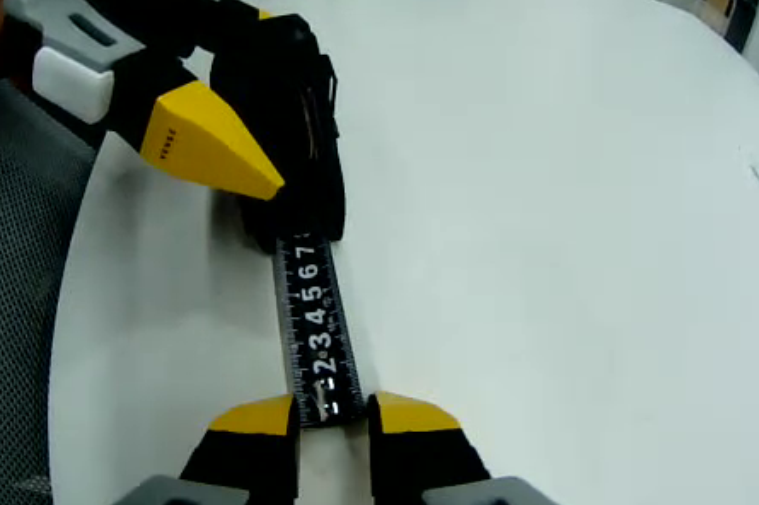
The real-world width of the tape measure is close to 2.4 centimetres.
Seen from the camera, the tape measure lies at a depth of 11.4 centimetres.
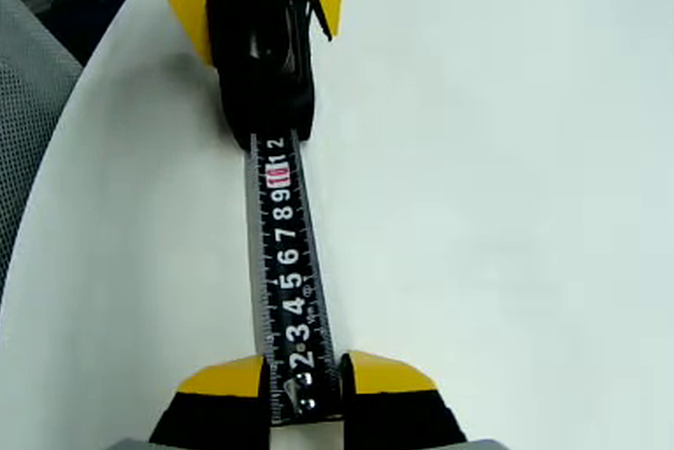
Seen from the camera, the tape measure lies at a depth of 12.4 centimetres.
